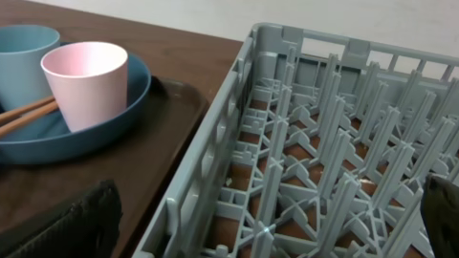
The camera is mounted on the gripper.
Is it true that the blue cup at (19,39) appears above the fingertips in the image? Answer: yes
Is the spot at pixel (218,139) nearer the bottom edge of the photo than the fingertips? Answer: no
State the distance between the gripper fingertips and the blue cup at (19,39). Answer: 371 mm
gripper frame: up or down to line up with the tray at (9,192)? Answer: down
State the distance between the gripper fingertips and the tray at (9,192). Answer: 281 mm
